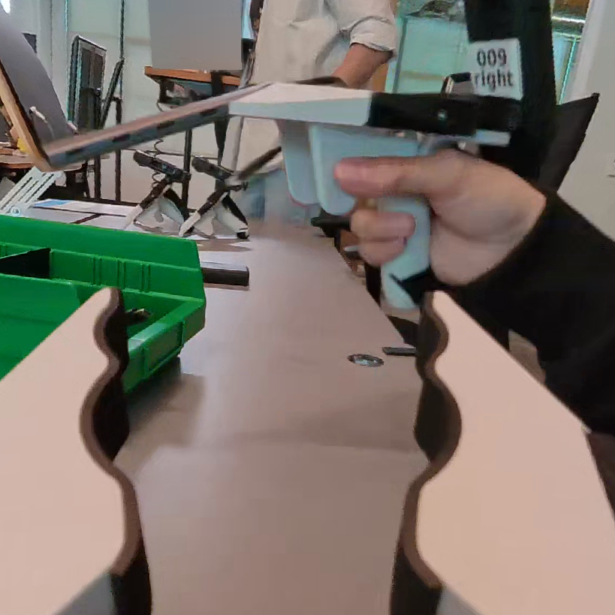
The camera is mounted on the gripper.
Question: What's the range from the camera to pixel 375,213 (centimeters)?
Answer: 35.1 centimeters from the camera.

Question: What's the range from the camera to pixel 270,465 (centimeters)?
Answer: 36.1 centimeters from the camera.

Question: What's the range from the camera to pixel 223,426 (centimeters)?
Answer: 40.5 centimeters from the camera.

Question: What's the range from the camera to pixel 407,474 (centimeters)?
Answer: 37.3 centimeters from the camera.

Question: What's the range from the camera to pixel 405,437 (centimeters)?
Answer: 42.5 centimeters from the camera.

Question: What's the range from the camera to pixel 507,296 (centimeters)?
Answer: 34.5 centimeters from the camera.

